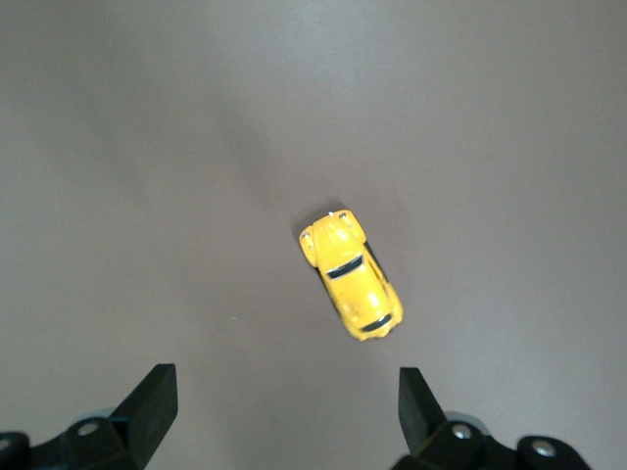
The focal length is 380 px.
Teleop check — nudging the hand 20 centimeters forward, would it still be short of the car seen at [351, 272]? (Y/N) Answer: N.
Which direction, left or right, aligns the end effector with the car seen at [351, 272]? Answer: right
